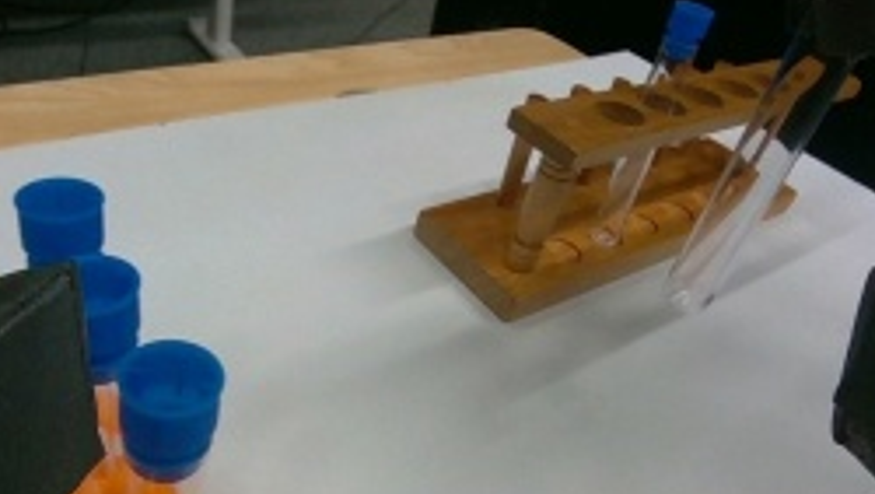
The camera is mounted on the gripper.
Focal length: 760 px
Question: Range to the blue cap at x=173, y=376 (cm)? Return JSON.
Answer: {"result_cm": 11.9}

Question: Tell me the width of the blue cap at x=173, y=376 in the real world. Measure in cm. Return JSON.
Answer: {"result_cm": 1.4}

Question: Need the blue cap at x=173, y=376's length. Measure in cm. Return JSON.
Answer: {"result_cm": 2.3}

